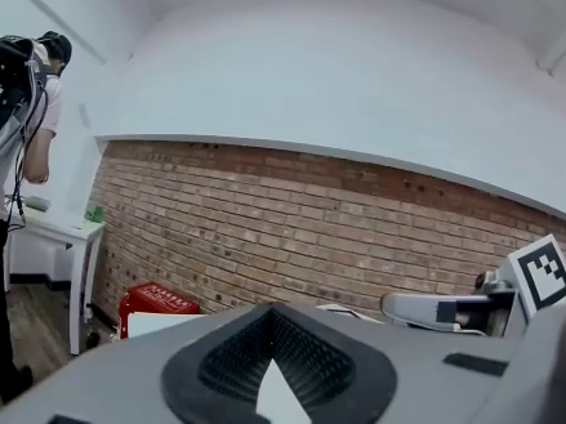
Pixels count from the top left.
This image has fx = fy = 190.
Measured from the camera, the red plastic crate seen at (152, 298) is 84.9 cm away.
